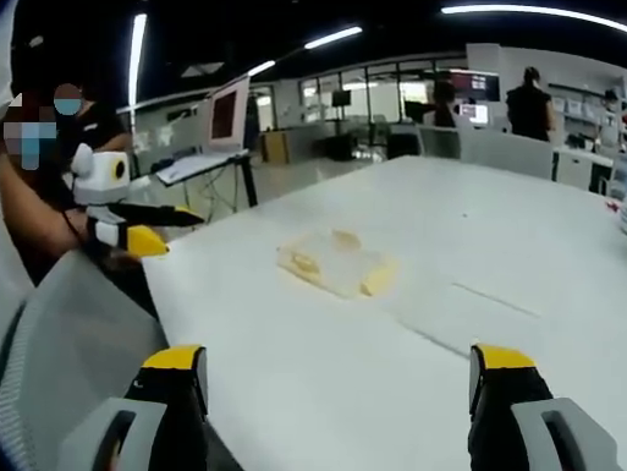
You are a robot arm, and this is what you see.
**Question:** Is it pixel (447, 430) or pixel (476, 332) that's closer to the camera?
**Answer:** pixel (447, 430)

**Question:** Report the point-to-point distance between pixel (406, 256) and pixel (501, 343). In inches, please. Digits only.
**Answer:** 8.6

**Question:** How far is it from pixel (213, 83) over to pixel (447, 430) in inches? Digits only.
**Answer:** 264.0

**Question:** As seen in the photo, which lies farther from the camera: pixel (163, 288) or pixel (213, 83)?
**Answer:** pixel (213, 83)

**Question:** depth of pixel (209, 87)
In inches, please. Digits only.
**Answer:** 199.6

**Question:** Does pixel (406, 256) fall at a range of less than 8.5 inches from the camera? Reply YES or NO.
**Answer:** NO.

